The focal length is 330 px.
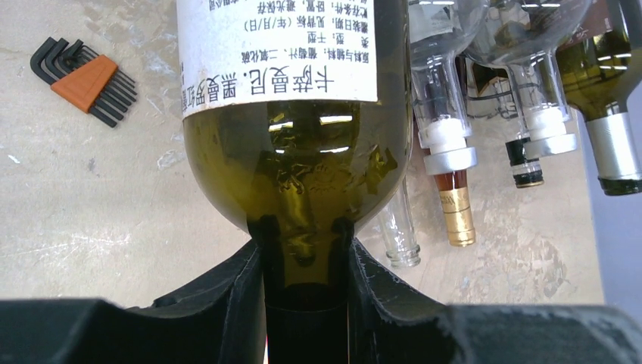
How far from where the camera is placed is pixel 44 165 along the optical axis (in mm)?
269

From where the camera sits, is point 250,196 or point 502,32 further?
point 502,32

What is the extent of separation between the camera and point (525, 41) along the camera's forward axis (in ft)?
0.762

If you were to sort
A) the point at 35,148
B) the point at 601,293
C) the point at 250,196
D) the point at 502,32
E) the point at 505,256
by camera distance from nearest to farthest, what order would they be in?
the point at 250,196
the point at 502,32
the point at 35,148
the point at 505,256
the point at 601,293

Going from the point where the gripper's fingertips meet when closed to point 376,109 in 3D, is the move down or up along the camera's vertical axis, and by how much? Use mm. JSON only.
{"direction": "up", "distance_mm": 44}

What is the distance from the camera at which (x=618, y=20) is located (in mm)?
256

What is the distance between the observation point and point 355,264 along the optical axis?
0.101m

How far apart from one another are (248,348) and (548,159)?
512 millimetres

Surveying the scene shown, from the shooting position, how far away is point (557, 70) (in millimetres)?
239

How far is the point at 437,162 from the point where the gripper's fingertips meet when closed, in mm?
107

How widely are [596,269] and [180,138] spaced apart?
0.589 meters

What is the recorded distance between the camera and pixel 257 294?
4.08 inches

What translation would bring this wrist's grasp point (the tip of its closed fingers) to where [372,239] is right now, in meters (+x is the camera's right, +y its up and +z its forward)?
(0.060, -0.037, 0.214)

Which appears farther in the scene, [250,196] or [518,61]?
[518,61]

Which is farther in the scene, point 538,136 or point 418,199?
point 418,199

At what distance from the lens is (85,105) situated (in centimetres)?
27.6

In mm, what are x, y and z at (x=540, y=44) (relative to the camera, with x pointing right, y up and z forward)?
(155, 100, 232)

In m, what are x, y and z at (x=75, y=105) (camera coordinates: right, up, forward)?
(-0.213, 0.067, 0.276)

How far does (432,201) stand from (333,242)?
31.6cm

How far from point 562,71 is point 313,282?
0.981 feet

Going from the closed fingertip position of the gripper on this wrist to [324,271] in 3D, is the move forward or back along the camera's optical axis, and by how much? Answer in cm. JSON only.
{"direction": "back", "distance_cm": 4.5}

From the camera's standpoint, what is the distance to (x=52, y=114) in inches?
10.80

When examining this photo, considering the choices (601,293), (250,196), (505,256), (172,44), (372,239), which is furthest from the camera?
(601,293)

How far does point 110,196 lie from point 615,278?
2.175 feet

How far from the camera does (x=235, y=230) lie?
1.034 ft

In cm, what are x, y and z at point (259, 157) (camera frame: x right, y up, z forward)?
(-1.7, 0.7, 8.4)
